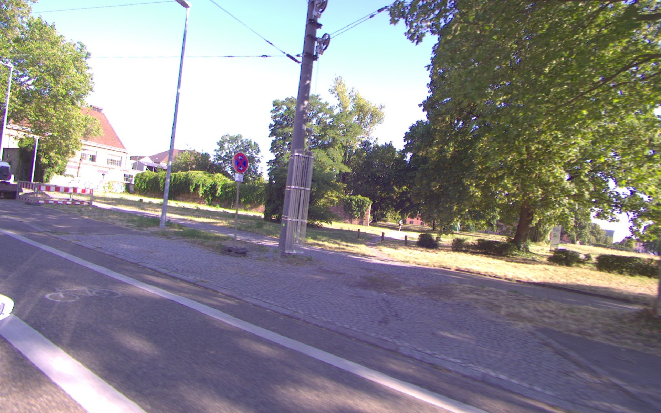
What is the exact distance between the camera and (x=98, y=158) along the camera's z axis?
63.9 m

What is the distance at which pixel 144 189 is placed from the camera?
53.1 m

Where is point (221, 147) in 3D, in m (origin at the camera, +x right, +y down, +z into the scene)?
(-19.26, -11.35, 59.06)

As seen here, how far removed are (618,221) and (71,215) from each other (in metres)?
27.5

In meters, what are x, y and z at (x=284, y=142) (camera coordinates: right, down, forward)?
(-6.52, -9.70, 46.88)

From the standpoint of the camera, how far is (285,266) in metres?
9.12

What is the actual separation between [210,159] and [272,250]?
184 feet

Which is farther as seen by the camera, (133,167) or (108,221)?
(133,167)

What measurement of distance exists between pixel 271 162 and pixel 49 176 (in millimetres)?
28619

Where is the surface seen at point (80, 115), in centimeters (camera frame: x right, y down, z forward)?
(-2326, -898, 3144)

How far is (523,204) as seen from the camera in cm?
1777

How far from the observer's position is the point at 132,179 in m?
64.3

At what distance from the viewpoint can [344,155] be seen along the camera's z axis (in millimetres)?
55965

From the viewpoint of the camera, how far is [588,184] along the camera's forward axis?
1580cm

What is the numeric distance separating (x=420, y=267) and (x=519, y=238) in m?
9.53

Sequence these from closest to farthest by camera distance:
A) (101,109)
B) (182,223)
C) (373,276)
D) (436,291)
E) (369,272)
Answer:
(436,291)
(373,276)
(369,272)
(182,223)
(101,109)

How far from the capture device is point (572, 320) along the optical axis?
20.5ft

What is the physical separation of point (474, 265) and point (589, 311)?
5.33m

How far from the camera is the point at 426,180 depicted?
16.8 metres

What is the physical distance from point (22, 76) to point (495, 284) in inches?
1552

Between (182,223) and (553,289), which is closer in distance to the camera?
(553,289)

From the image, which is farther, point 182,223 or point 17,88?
point 17,88

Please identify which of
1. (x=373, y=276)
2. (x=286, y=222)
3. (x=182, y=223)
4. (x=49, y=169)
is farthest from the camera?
(x=49, y=169)
